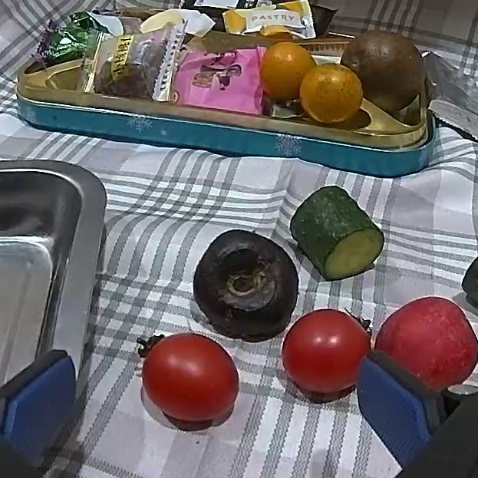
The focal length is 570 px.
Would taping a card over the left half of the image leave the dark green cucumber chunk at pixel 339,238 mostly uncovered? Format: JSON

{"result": "yes"}

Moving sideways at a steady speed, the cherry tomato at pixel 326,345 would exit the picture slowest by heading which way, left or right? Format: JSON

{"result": "left"}

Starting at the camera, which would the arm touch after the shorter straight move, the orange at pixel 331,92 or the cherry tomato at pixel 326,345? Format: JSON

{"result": "the cherry tomato"}

